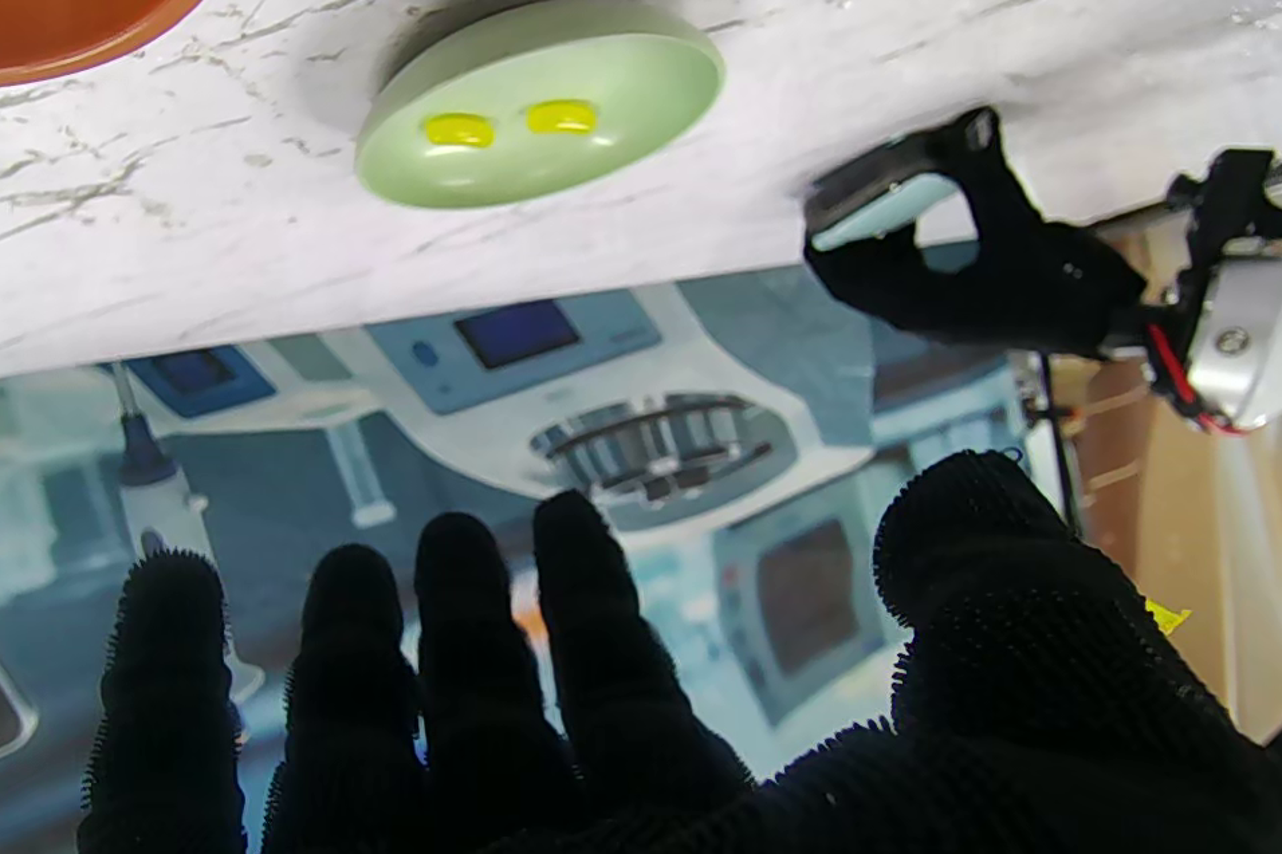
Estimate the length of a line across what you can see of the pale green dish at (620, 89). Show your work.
Actual size: about 9.1 cm
Edge pixels: (355, 160), (709, 42)
Apparent size = sqrt((709 - 355)^2 + (160 - 42)^2) = 373 px
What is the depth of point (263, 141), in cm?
20.2
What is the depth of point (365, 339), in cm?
69.3
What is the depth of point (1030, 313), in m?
0.36
